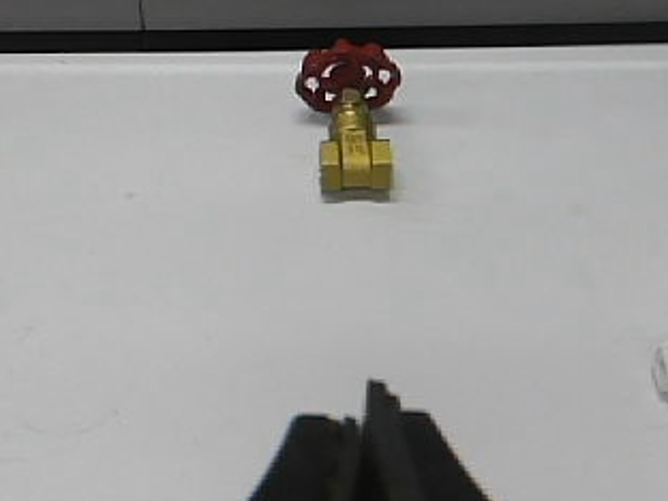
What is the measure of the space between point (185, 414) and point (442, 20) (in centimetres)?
28.8

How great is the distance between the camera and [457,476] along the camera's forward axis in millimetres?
103

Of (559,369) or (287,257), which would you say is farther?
(287,257)

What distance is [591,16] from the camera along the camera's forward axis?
0.587m

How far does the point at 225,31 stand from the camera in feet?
1.936

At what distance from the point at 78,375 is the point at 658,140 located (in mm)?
305

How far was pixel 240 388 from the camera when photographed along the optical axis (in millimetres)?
418

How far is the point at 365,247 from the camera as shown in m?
0.476

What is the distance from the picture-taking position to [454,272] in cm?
46.6

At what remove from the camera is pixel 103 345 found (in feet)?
1.421

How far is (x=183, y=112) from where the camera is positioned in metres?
0.543

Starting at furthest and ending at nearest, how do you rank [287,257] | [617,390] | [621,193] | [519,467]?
1. [621,193]
2. [287,257]
3. [617,390]
4. [519,467]

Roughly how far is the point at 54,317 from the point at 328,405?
12.3 cm

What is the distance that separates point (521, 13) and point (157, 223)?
0.799 feet

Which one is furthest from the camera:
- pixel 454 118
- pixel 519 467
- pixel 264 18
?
pixel 264 18

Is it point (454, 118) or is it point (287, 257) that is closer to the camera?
point (287, 257)

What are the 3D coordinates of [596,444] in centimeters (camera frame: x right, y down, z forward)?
(10.1, 7.4, 40.2)

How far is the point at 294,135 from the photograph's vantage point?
53.0 cm

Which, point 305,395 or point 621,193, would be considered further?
point 621,193

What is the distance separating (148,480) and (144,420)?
2.7 centimetres

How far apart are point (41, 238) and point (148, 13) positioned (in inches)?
6.40

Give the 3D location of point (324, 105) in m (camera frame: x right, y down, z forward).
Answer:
(-0.005, -0.073, 0.532)

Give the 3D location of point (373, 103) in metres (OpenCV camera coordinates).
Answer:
(0.020, -0.075, 0.532)
